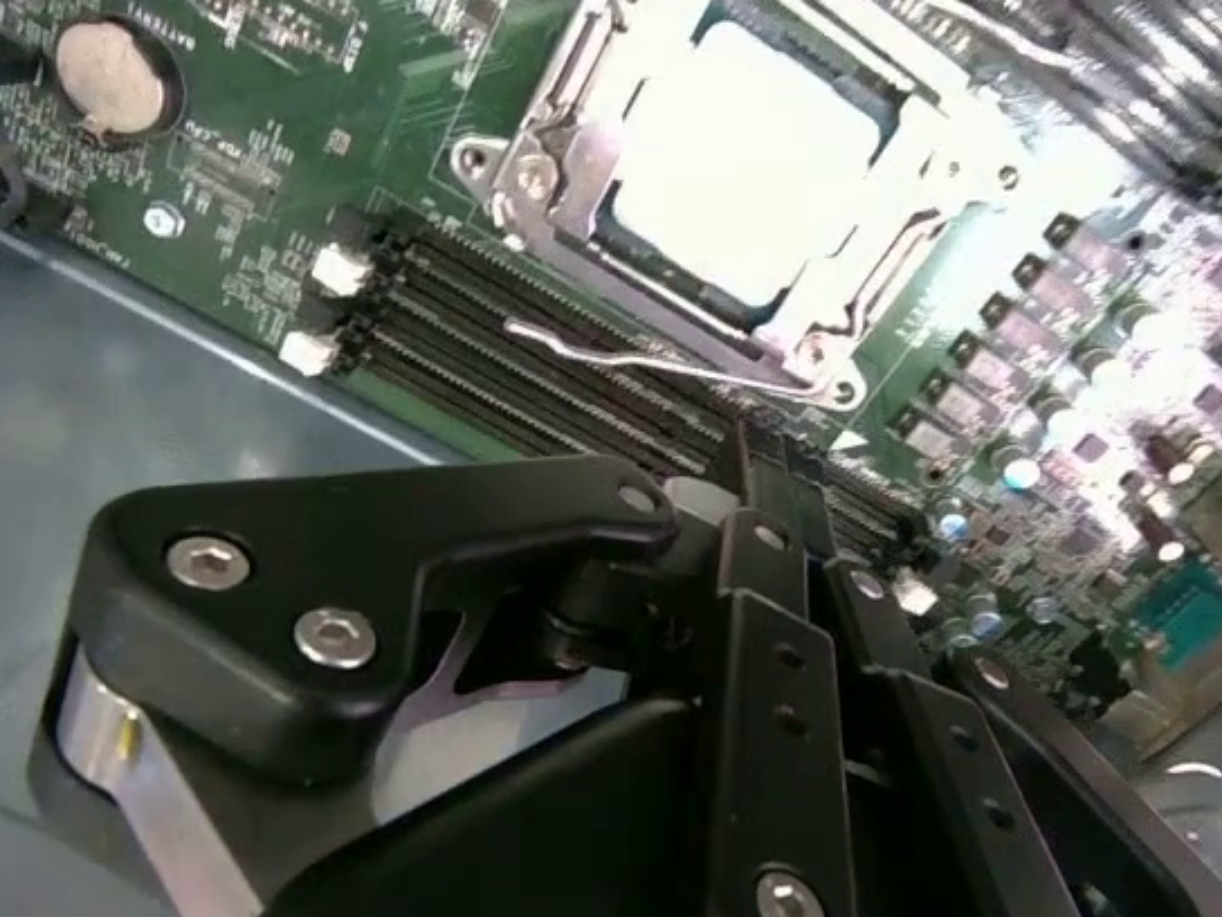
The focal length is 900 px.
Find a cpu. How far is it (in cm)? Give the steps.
Location: (744, 156)
Edges: (671, 260), (800, 65)
Apparent span = √((800 − 671)² + (260 − 65)²) = 234 px
Actual span ≈ 4.4 cm
Distance from the camera = focal length × actual span ÷ apparent span = 900 × 4.4 ÷ 234 = 16.9 cm
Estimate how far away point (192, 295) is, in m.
0.199
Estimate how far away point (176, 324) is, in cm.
19.6
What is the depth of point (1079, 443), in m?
0.210
